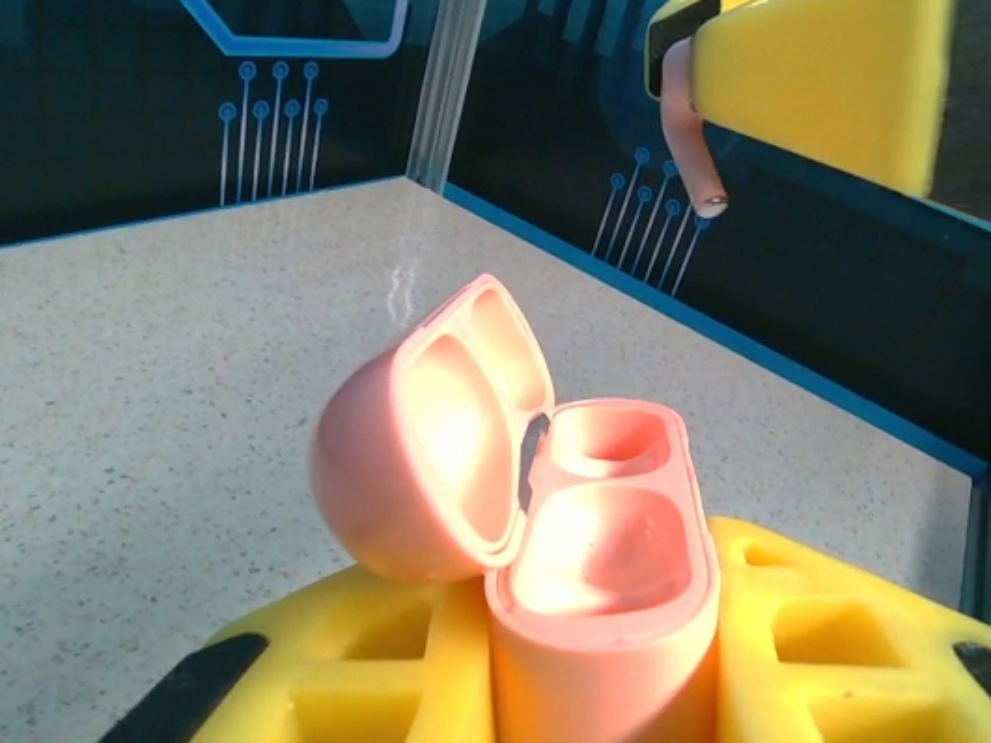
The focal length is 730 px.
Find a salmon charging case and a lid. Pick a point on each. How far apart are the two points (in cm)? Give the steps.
Salmon charging case: pixel (586, 538), depth ≈ 7.4 cm
Lid: pixel (417, 467), depth ≈ 5.5 cm
Gap across the image ≈ 1.7 cm
Depth gap = 7.4 - 5.5 = 1.9 cm
Straight-line distance = √(gap across the image² + depth gap²) = √(1.7² + 1.9²) = 2.5 cm
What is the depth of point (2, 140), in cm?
53.4
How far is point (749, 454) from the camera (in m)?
0.588
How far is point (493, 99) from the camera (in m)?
0.885
